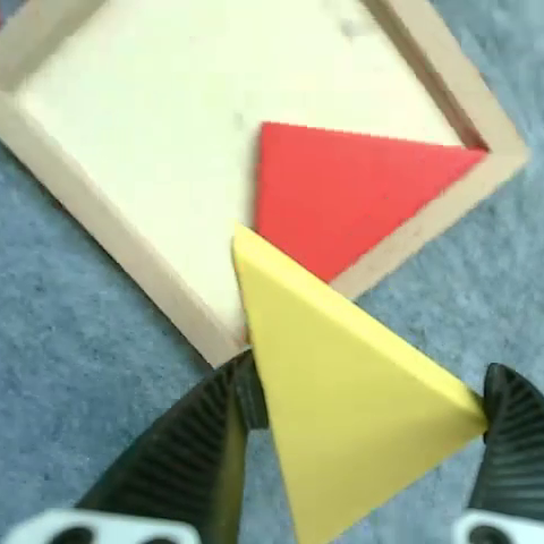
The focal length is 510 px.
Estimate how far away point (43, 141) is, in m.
0.148
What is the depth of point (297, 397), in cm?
11.0
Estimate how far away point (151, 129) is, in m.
0.153
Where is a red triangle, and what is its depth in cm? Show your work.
Pixel: (345, 193)
Opposite edges: (357, 260), (373, 136)
Size in the image = √((373 − 357)² + (260 − 136)²) = 125 px
Physical size ≈ 3.7 cm
Distance = focal length × physical size ÷ size in the image = 510 × 3.7 ÷ 125 = 15.1 cm
